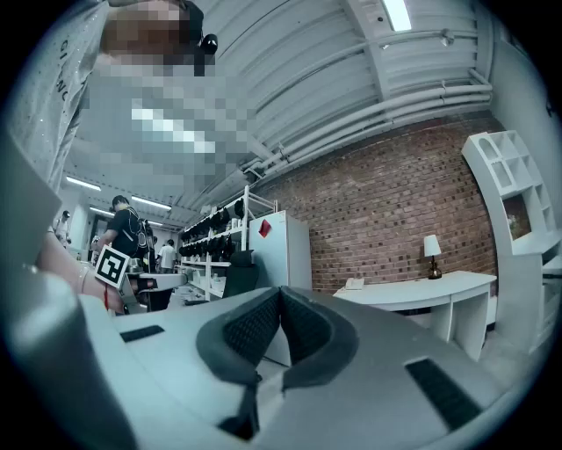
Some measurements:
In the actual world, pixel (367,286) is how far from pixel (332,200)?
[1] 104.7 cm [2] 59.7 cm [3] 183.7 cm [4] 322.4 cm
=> [1]
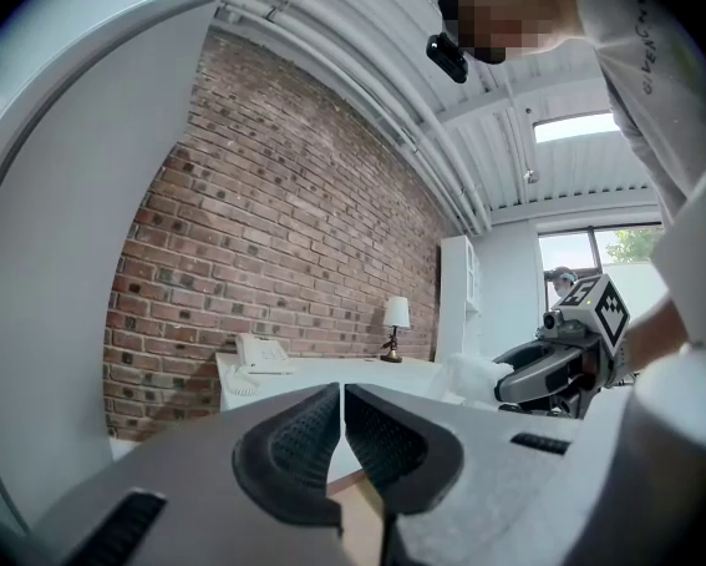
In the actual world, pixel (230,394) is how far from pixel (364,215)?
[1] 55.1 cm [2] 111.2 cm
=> [2]
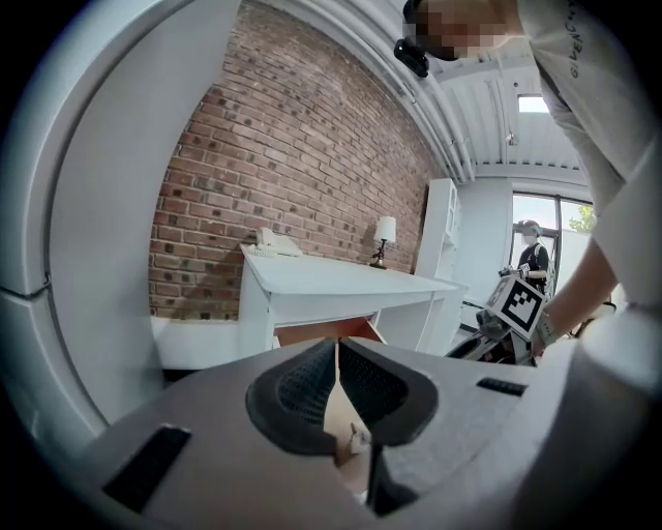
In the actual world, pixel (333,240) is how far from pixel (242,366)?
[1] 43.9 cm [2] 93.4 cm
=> [2]
